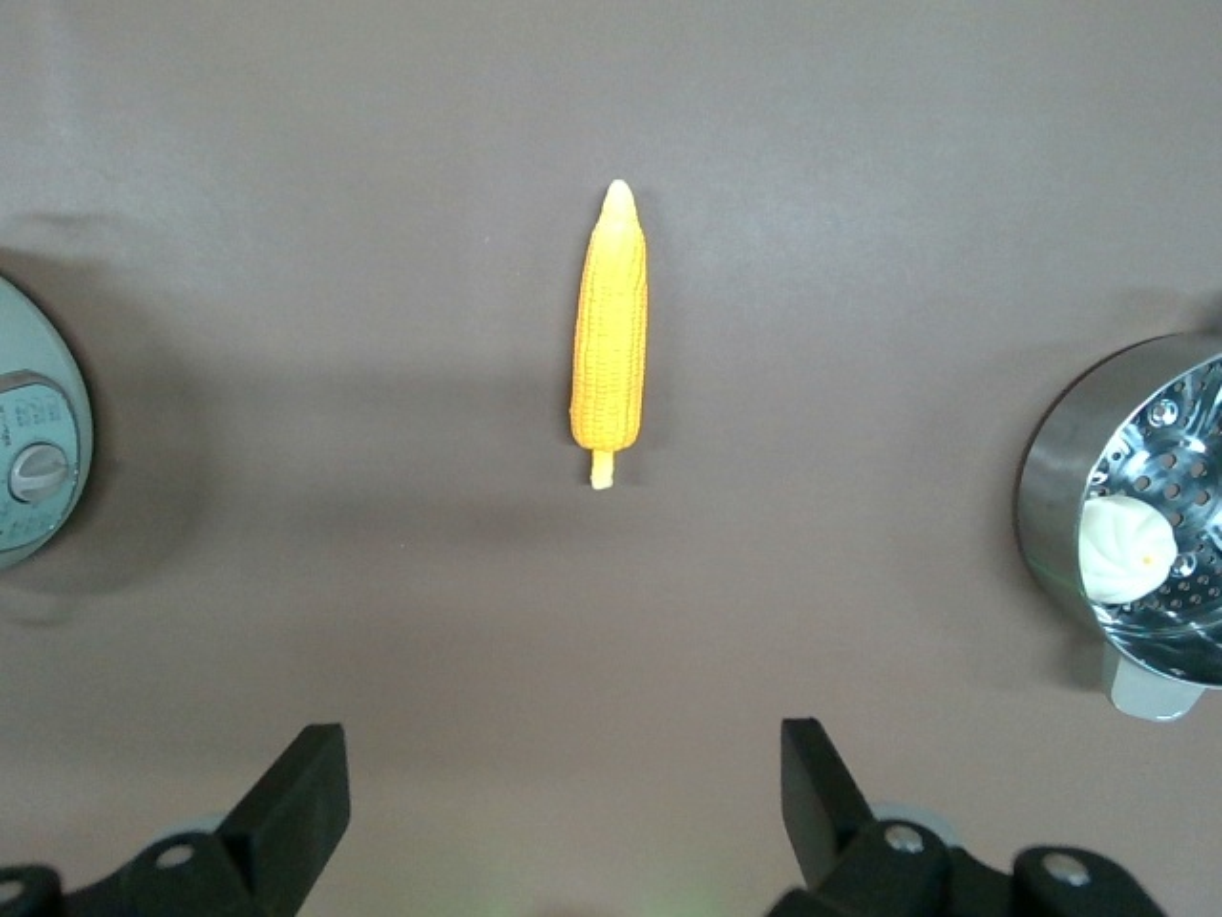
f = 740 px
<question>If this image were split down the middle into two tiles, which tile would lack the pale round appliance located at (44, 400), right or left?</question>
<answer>Right</answer>
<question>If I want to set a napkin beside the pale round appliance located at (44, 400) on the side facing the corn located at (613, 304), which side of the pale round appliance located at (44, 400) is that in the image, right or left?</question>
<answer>Right</answer>
